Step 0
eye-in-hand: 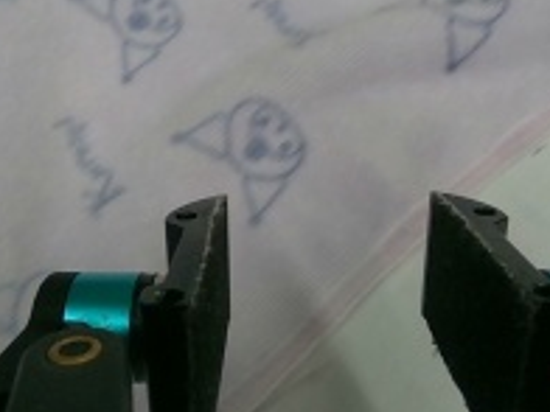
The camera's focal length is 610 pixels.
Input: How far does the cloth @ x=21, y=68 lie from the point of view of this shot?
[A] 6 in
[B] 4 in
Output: A
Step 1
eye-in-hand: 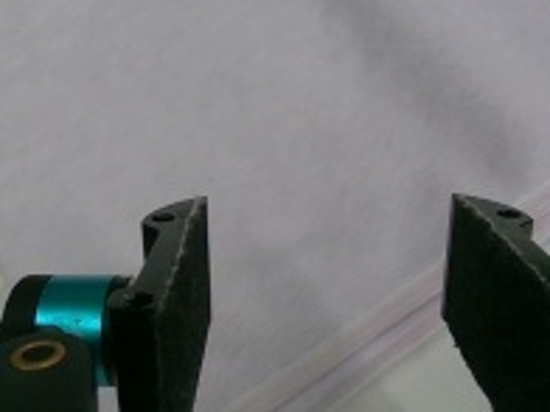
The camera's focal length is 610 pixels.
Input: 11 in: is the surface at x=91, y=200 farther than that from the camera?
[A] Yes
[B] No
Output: B
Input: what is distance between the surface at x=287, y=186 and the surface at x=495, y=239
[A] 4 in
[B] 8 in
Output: A
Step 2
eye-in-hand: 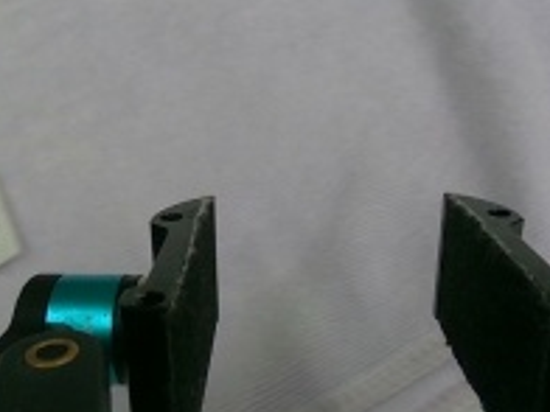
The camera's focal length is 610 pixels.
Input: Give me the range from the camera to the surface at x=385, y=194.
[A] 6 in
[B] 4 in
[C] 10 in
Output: A
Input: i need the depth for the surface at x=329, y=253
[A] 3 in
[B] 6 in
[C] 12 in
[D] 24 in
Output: B
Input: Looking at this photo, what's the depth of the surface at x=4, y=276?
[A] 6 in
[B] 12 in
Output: A
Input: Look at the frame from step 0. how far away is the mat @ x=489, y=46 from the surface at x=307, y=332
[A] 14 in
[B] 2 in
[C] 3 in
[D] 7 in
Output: C
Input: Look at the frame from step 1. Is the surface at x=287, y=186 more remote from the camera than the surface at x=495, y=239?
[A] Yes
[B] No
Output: A
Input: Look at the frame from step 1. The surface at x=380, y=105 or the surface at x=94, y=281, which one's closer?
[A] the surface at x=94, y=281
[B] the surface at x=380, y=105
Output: A
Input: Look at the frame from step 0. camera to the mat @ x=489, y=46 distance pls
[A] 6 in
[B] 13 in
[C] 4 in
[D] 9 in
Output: A
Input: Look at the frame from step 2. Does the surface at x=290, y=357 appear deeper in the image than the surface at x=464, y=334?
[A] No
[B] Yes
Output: B
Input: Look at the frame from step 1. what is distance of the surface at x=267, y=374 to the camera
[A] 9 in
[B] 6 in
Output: B
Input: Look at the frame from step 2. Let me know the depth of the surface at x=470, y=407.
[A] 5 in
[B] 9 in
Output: A
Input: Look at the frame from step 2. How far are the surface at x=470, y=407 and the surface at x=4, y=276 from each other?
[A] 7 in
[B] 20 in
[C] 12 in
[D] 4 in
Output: D
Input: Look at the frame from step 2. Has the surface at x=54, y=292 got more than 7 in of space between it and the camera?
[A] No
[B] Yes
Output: A
